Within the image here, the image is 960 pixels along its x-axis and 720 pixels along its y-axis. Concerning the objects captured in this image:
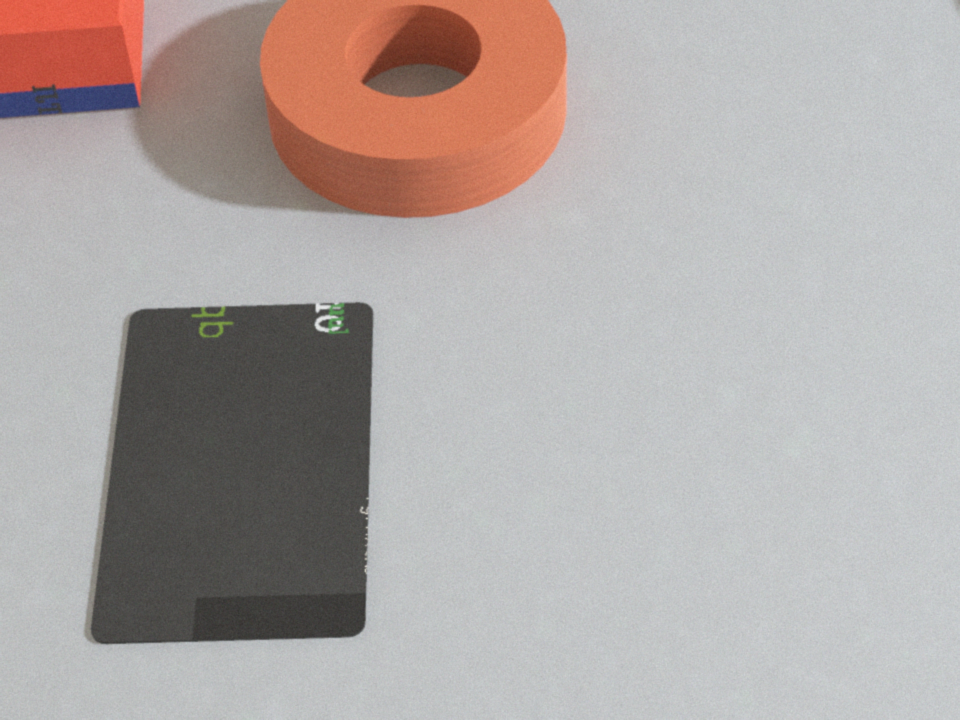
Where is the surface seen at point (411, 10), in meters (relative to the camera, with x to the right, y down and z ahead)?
(-0.016, -0.084, 0.489)

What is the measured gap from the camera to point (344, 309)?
0.452m

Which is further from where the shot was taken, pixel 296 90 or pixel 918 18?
pixel 918 18

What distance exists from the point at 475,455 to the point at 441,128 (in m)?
0.080

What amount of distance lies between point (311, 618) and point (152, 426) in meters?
0.060

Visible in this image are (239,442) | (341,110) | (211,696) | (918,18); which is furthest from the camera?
(918,18)

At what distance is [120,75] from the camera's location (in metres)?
0.486

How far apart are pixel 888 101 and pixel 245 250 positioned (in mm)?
157

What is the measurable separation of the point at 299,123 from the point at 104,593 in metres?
0.120

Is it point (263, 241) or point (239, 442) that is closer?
point (239, 442)

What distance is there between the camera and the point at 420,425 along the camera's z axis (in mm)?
432

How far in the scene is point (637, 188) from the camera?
47.4cm

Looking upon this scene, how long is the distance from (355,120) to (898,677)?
17.4 cm

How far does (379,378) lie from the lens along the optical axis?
0.440 metres

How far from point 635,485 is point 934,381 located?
0.070m

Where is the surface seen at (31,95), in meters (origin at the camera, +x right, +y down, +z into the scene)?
(-0.107, -0.063, 0.489)

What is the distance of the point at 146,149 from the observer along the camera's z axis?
0.487m

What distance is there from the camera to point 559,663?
394 millimetres

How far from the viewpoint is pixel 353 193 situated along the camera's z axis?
1.534ft

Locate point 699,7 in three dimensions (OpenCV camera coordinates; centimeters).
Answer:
(5.5, -8.8, 51.3)

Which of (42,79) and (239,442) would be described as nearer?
(239,442)

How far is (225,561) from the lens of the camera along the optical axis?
0.410 metres

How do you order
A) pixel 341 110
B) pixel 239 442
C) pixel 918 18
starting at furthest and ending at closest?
pixel 918 18 → pixel 341 110 → pixel 239 442
